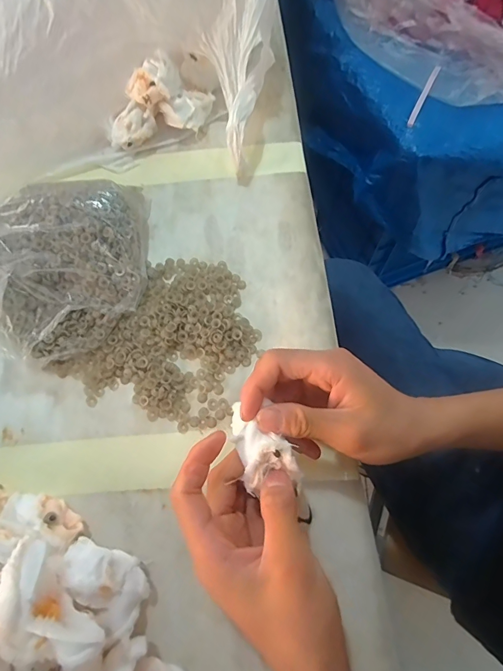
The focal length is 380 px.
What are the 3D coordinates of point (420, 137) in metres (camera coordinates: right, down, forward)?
(0.283, -0.331, 0.641)

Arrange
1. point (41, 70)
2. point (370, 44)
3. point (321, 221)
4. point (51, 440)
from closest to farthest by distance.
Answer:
point (51, 440)
point (41, 70)
point (370, 44)
point (321, 221)

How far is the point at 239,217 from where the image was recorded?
1.299 feet

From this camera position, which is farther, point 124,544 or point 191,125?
point 191,125

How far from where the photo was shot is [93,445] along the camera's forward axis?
1.073 feet

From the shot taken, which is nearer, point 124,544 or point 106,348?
point 124,544

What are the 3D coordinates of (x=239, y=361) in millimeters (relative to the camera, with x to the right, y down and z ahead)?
(-10, 23, 341)

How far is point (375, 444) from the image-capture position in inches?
9.89

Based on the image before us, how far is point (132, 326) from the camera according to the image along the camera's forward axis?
0.355 meters

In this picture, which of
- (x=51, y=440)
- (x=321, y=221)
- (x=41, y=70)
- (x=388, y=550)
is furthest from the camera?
(x=321, y=221)

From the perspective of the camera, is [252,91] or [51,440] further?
[252,91]

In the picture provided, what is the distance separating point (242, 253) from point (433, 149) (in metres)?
0.463

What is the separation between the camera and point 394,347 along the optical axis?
0.428 metres

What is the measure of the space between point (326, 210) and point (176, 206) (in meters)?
0.750

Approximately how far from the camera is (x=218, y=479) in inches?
10.56

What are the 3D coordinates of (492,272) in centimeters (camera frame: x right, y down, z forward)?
(69.8, -18.2, 110.9)

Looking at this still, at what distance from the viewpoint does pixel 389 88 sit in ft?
2.204

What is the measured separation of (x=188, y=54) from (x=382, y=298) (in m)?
0.346

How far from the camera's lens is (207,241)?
0.385 metres

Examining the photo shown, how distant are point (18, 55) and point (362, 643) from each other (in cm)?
56.9

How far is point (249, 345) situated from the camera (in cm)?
34.5

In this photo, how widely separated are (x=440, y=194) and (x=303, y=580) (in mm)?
757

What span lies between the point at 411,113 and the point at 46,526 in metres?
0.761
